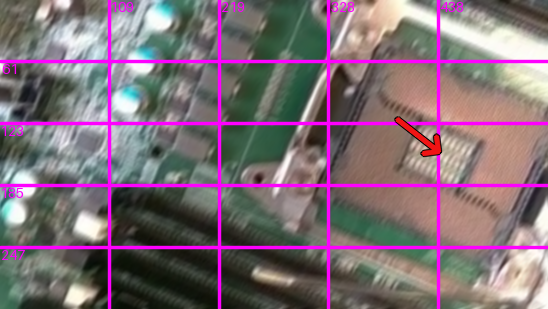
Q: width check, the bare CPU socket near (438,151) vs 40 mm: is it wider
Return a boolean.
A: True
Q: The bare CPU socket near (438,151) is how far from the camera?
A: 197 mm
